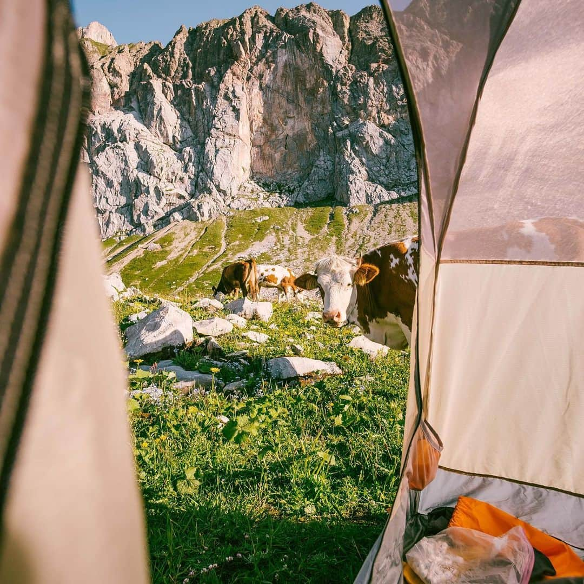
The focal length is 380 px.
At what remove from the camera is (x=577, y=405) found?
9.82ft

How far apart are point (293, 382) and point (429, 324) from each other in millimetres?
3388

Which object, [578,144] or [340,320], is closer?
[578,144]

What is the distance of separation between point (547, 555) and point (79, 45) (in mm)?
3550

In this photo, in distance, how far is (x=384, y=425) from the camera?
420 cm

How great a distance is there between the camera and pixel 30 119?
413mm

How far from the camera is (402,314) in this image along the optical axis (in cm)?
550

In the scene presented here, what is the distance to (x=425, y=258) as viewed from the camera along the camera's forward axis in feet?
7.34

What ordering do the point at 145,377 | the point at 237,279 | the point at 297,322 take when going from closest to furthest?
1. the point at 145,377
2. the point at 297,322
3. the point at 237,279

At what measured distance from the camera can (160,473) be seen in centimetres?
318

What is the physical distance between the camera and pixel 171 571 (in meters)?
2.35

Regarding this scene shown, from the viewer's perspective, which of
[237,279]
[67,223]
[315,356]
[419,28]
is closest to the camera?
[67,223]

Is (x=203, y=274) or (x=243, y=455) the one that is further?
(x=203, y=274)

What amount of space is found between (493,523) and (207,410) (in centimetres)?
288

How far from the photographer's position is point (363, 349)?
23.5 feet

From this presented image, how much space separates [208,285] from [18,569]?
235 feet

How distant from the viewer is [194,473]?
3.21m

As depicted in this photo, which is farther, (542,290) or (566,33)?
(542,290)

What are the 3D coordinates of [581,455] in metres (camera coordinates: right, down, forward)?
(2.27, 1.28, 2.98)

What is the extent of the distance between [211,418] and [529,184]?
3653 mm

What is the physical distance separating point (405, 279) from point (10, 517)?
523 cm

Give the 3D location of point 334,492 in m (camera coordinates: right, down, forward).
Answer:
(0.36, 1.68, 3.18)

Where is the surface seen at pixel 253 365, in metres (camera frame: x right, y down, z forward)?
(-0.63, 1.21, 6.24)
